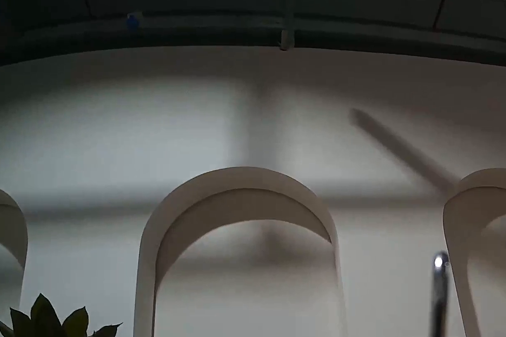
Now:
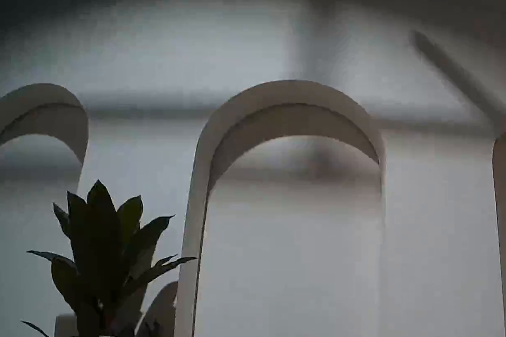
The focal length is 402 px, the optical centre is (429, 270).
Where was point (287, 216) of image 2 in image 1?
[241, 306]
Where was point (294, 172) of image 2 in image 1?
[243, 259]
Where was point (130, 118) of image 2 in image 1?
[69, 219]
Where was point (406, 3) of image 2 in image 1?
[343, 81]
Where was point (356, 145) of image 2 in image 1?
[306, 225]
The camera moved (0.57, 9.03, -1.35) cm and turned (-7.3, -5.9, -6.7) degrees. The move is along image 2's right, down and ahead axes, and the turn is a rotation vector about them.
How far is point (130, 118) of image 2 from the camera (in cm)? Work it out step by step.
In image 1: (69, 219)
Lens distortion: too large to triangulate
Depth by eye ≈ 154.4 cm
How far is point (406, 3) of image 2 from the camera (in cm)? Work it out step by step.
In image 1: (343, 81)
Lens distortion: too large to triangulate
Depth by eye ≈ 196.6 cm
